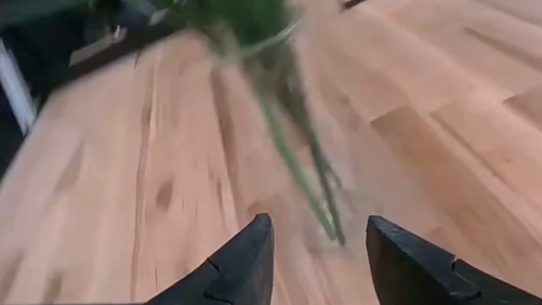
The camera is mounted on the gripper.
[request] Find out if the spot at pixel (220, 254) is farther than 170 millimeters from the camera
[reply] No.
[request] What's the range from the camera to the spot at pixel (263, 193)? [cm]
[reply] The spot at pixel (263, 193) sits about 28.9 centimeters away.
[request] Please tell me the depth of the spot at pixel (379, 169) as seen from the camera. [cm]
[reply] Close to 25.9 centimeters.
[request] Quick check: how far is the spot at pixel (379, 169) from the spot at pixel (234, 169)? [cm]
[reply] Somewhere around 13.2 centimeters.
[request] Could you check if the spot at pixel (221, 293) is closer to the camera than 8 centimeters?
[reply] Yes.
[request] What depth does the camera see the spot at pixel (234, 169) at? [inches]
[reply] About 12.8 inches from the camera.
